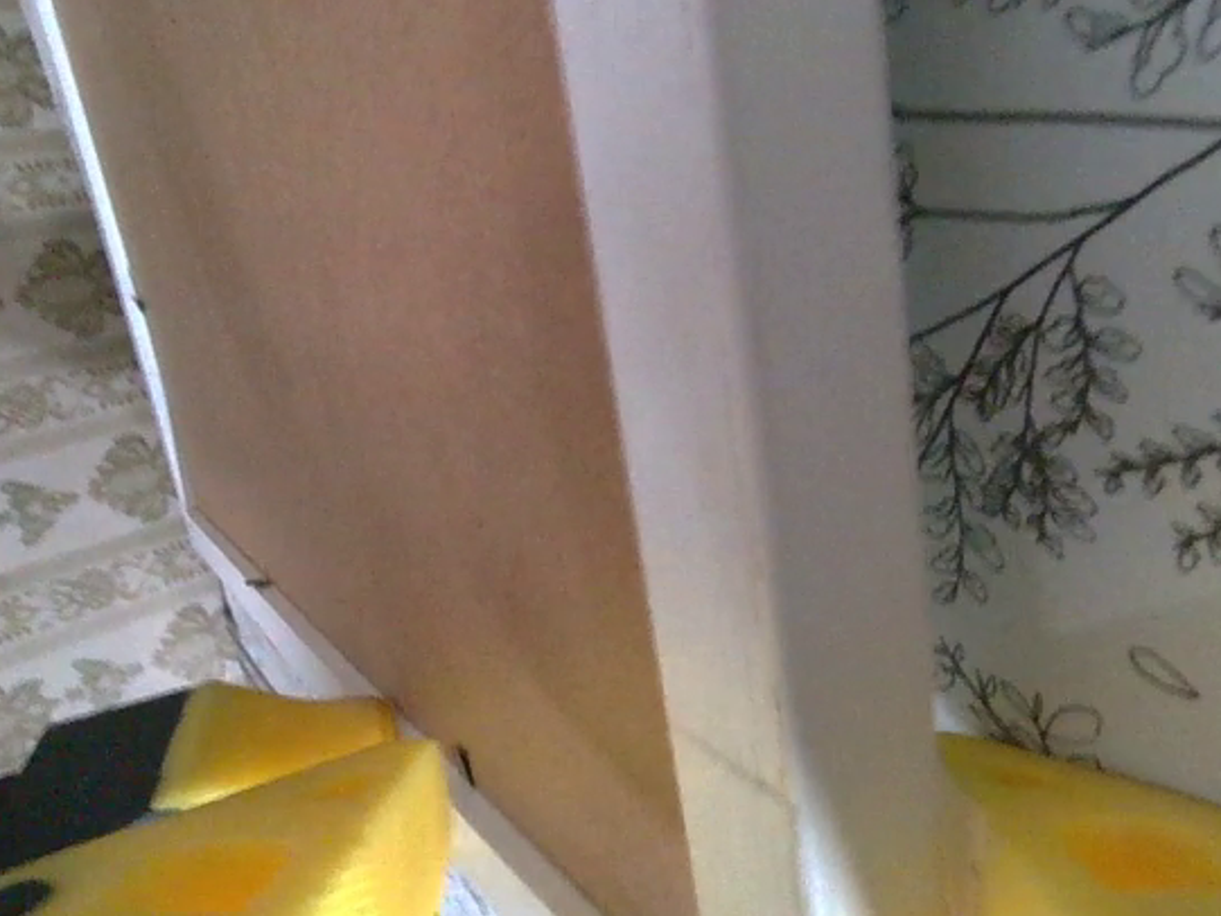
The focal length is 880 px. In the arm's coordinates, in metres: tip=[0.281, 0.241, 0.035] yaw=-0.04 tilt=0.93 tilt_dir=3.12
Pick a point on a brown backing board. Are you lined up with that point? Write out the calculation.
Brown backing board: pixel (323, 82)
Going straight down, the gripper lands at: (720, 749)
Offset right in the picture ≈ -0.091 m
Offset up in the picture ≈ 0.065 m
Picture right, in the arm's axes = (cos(yaw), sin(yaw)) = (cos(-0.04), sin(-0.04)) = (0.999, -0.040)
Picture up, in the arm's axes = (-sin(yaw), cos(yaw)) = (0.040, 0.999)
Move = offset right × picture right + offset up × picture up = -0.091 × (0.999, -0.040) + 0.065 × (0.040, 0.999) = (-0.088, 0.069) m
New position = tip + move = (0.281, 0.241) + (-0.088, 0.069) = (0.193, 0.310) m
Length of the move = √((-0.088)² + 0.069²) = 0.112 m
Lined up (within 0.02 m)? 0.112 ≥ 0.02, so no
